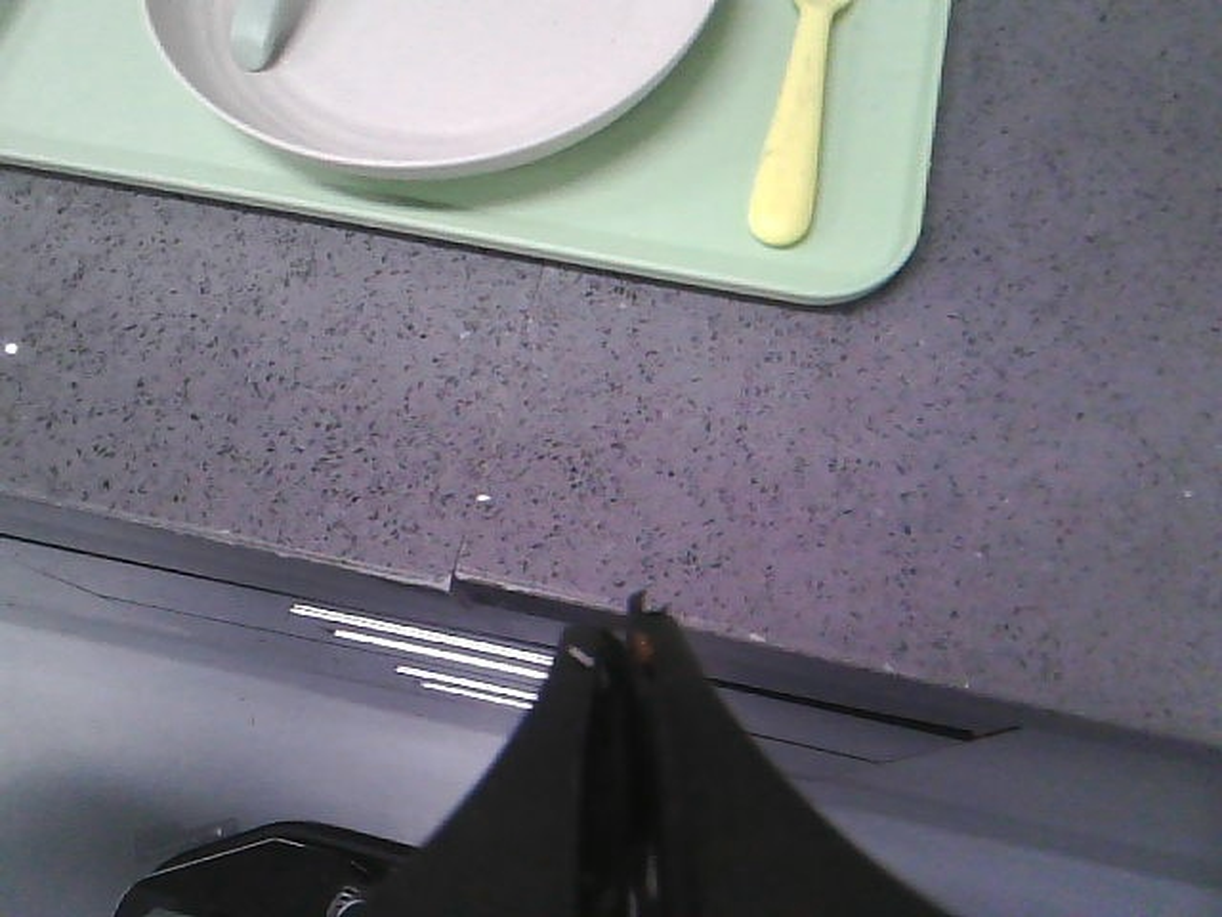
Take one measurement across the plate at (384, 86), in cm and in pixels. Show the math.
Real size ≈ 16.2 cm
Opposite edges: (191, 88), (652, 88)
Size in the image = 652 − 191 = 461 px
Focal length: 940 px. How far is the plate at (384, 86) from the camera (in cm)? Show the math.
Distance = focal length × real size ÷ size in the image = 940 × 16.2 ÷ 461 = 33.0 cm
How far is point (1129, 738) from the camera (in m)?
0.28
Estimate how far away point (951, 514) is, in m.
0.29
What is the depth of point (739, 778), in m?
0.08
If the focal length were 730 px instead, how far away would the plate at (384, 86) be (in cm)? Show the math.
Distance = focal length × real size ÷ size in the image = 730 × 16.2 ÷ 461 = 25.7 cm
